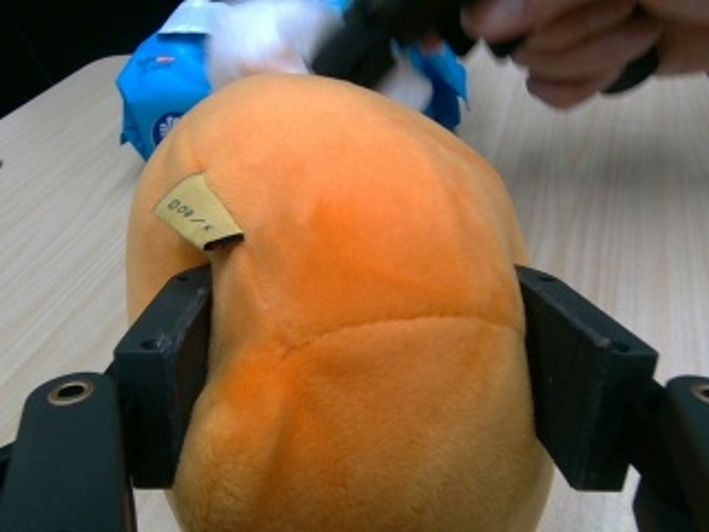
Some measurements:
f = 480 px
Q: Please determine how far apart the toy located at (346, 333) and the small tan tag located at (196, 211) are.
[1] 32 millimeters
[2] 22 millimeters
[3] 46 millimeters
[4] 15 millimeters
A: [1] 32 millimeters
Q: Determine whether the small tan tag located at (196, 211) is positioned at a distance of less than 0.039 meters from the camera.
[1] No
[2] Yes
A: [1] No
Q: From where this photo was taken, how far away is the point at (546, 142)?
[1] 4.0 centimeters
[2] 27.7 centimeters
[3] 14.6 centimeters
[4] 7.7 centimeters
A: [2] 27.7 centimeters
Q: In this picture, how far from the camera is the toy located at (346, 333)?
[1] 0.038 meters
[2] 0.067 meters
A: [2] 0.067 meters
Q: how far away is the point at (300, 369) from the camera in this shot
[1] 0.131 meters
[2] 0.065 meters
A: [2] 0.065 meters
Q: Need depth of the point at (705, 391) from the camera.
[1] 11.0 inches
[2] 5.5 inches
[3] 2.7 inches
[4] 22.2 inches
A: [3] 2.7 inches
